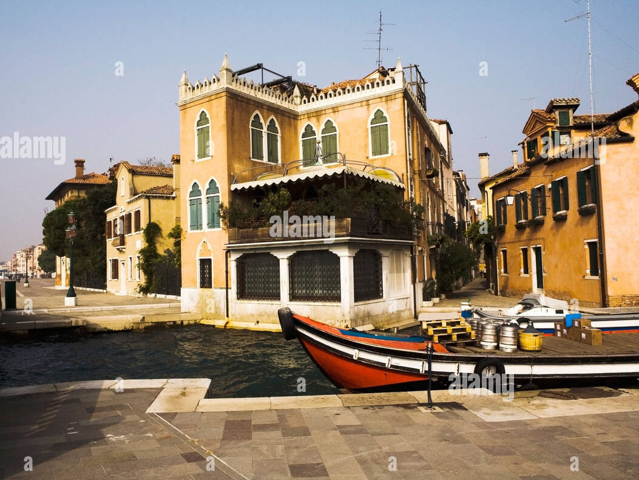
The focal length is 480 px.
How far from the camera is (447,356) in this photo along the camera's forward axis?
834 centimetres

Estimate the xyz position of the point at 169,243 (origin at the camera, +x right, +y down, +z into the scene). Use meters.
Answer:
(-9.91, 0.26, 31.10)

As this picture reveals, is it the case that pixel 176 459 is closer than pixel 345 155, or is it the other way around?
pixel 176 459

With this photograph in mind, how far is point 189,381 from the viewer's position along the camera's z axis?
750 cm

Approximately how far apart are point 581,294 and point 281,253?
1205cm

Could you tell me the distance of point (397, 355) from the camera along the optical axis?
8649mm

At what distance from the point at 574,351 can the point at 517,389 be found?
1264 mm

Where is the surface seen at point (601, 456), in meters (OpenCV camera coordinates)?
(2.75, 2.12, 4.69)

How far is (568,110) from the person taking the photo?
21.0 m

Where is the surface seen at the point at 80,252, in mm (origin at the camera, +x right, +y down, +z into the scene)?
(-21137, 1094, 41298)

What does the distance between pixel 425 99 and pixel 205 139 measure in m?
12.5

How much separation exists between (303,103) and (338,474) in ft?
74.9

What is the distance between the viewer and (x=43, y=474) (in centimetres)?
409

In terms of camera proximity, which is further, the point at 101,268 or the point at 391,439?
the point at 101,268

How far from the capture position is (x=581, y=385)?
27.5 ft

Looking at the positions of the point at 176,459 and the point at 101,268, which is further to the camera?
the point at 101,268

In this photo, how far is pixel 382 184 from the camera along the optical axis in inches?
772

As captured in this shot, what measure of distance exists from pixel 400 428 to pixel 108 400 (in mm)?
4026

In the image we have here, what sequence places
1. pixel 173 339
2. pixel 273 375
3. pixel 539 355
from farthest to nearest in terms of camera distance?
1. pixel 173 339
2. pixel 273 375
3. pixel 539 355

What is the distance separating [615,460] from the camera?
4.59 metres

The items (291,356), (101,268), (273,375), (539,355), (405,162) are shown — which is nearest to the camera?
(539,355)

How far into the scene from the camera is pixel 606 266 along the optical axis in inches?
687

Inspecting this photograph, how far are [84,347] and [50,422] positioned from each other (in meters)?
12.2
